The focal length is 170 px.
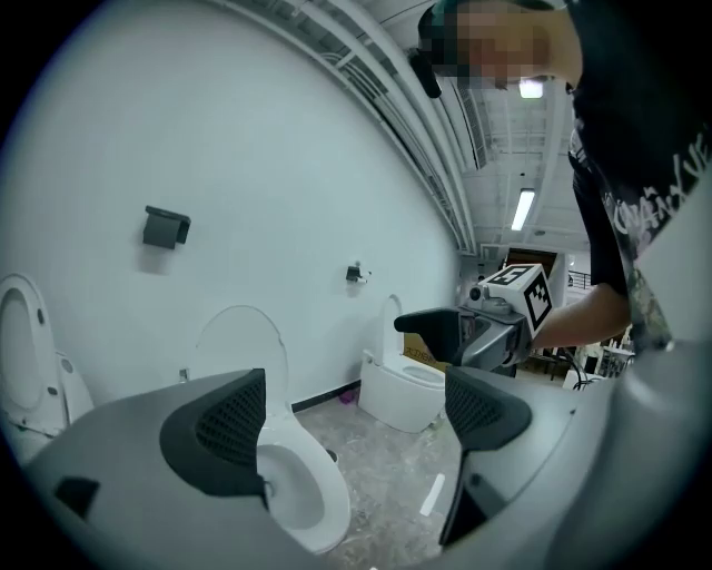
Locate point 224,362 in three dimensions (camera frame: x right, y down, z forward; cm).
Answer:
(-43.9, 24.9, 44.2)

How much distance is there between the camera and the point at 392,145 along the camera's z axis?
1.449 meters

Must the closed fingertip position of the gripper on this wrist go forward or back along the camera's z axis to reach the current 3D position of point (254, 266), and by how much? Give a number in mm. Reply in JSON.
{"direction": "forward", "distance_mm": 644}

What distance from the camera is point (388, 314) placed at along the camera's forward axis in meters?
1.286

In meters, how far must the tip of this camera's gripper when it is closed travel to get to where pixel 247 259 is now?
0.839

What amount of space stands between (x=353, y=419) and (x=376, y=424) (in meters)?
0.179

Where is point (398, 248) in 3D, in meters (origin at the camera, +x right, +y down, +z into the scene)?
(0.444, -0.408, 1.734)

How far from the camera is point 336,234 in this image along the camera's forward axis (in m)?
1.113

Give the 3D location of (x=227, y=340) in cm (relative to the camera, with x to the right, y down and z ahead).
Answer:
(-43.1, 17.7, 46.3)

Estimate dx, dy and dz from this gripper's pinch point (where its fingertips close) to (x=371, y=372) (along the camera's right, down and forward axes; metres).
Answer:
(0.095, 0.585, 1.062)

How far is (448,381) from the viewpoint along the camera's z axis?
75mm

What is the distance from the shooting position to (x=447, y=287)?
3486mm

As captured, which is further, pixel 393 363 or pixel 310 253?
pixel 393 363

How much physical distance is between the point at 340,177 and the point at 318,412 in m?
1.733

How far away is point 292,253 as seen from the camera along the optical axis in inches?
35.39

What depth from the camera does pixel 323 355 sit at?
1.156 m

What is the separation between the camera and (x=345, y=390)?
1.384 m

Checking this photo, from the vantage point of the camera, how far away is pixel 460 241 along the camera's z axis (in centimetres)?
340.7

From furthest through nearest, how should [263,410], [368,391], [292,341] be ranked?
1. [368,391]
2. [292,341]
3. [263,410]

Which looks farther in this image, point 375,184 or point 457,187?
point 457,187

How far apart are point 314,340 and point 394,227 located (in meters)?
1.287

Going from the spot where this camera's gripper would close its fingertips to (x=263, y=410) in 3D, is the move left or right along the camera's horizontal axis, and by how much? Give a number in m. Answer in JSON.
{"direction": "left", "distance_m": 0.060}

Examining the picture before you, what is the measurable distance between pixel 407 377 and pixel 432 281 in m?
1.988

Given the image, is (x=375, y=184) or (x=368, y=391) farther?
(x=375, y=184)

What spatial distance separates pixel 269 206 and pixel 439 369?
1851 mm

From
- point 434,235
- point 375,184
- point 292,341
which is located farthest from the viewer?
point 434,235

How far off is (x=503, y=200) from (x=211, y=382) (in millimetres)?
3496
